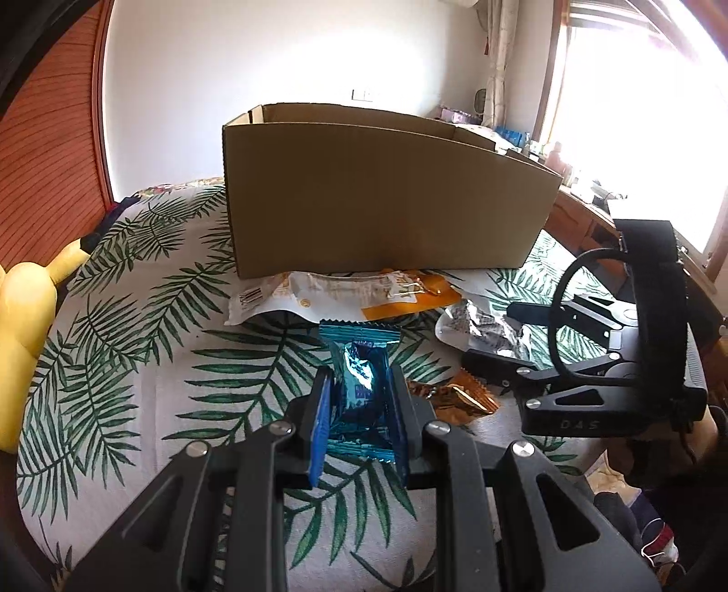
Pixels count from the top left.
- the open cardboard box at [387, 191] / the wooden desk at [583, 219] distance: 1288 millimeters
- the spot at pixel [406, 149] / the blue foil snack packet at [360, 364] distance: 141 millimeters
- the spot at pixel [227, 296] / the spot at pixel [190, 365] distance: 66 millimeters
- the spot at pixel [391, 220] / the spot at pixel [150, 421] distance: 214 millimeters
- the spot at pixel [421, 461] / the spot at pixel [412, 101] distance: 2331 millimeters
